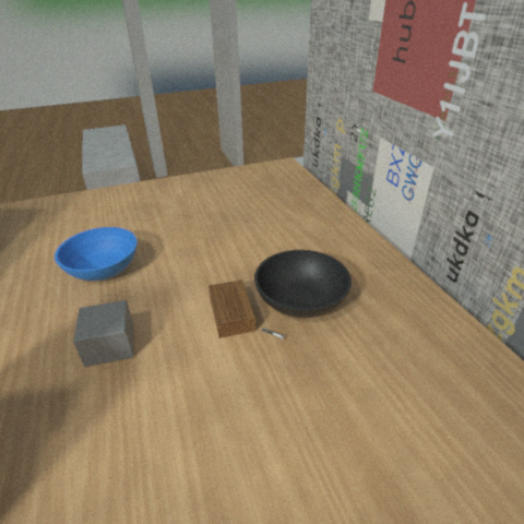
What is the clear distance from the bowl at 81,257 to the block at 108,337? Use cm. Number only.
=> 5.5
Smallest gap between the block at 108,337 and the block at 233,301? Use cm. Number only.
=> 7.3
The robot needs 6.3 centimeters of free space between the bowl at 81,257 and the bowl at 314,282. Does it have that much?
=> Yes.
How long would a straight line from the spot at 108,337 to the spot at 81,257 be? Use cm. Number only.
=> 16.0
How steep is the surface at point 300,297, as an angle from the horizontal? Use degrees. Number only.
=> 0
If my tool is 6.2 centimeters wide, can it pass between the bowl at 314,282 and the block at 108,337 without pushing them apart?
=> Yes.
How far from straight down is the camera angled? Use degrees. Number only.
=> 54
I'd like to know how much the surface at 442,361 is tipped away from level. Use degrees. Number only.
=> 0
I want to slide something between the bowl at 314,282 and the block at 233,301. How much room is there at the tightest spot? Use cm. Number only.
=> 1.0
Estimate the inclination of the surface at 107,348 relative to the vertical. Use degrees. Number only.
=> 0
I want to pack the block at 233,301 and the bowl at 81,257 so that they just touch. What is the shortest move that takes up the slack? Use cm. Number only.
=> 9.2
